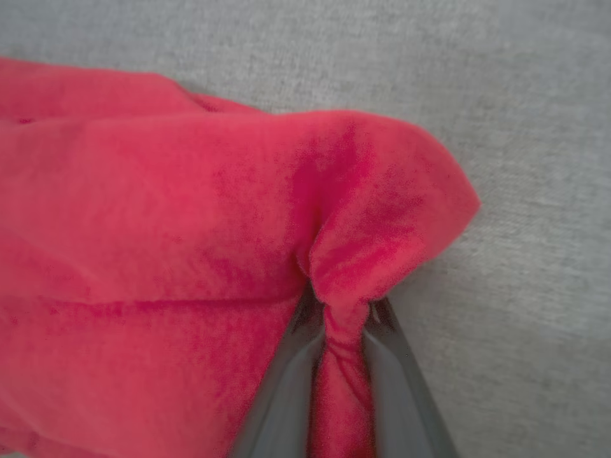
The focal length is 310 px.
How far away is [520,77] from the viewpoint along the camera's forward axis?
0.08 m

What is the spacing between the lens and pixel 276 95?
10.0 centimetres

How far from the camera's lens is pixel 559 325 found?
0.07m

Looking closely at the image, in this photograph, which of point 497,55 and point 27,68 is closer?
point 497,55

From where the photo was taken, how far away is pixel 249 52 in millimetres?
104

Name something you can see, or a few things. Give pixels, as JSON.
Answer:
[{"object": "red cloth", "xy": [151, 241]}]

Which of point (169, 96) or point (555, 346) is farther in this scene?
point (169, 96)

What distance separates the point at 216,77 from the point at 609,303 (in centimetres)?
13.2

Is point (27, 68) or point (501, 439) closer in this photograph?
point (501, 439)

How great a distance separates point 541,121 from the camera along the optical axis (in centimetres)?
7.9

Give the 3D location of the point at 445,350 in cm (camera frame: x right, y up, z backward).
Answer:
(3.8, -3.3, -8.3)

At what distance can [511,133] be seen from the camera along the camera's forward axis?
81mm

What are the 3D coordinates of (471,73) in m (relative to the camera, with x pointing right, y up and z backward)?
(0.047, 0.045, -0.085)

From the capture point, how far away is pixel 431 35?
0.292 feet

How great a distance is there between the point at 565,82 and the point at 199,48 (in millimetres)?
113

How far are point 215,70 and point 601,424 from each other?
5.99 inches

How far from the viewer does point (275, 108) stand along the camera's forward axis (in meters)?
0.10
